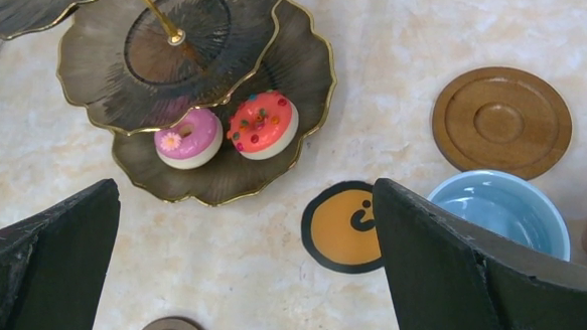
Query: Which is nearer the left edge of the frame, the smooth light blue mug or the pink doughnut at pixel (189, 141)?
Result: the pink doughnut
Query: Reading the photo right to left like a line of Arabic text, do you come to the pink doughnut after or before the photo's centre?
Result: after
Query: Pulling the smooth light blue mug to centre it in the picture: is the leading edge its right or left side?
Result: left
